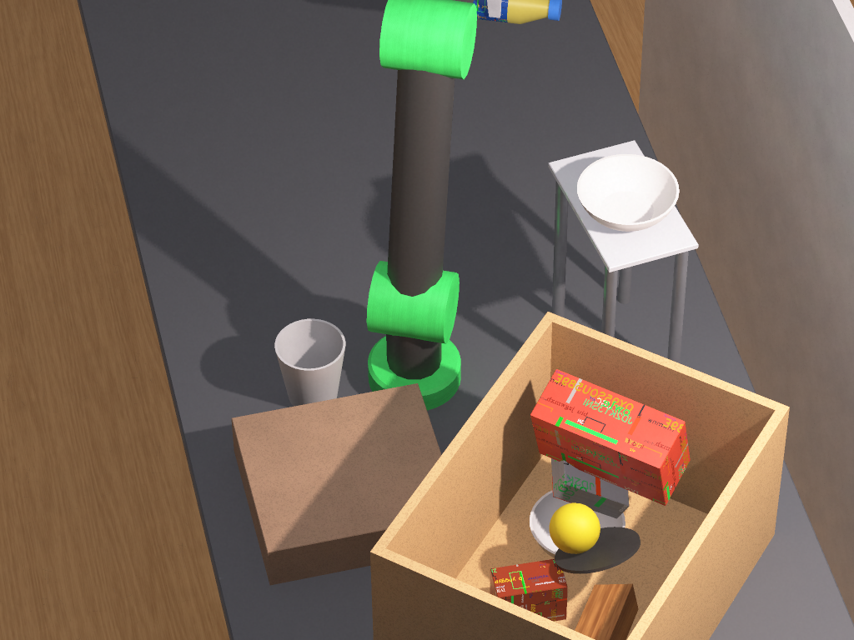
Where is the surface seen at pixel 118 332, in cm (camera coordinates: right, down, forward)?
(-48.9, 1.9, 470.5)

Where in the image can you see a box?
(532, 587)

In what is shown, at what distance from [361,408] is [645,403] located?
0.343 m

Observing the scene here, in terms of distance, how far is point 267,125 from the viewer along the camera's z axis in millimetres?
3908

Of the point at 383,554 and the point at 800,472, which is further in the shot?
the point at 800,472

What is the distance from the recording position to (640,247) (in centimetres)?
339.1

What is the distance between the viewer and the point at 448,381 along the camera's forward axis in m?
3.545

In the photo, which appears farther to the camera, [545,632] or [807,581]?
[807,581]

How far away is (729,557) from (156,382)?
5.145ft

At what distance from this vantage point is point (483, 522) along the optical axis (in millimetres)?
3394

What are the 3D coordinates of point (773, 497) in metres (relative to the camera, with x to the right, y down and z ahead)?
(0.390, 0.200, 3.349)

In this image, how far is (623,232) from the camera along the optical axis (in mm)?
3409

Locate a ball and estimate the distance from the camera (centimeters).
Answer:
(575, 528), 327.5 centimeters

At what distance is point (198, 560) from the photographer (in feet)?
14.382

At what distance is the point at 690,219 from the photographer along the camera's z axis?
446.2 centimetres

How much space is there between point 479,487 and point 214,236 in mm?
615

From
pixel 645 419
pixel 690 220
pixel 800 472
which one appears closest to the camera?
pixel 645 419

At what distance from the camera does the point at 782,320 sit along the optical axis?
13.308ft

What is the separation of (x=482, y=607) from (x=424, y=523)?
160mm
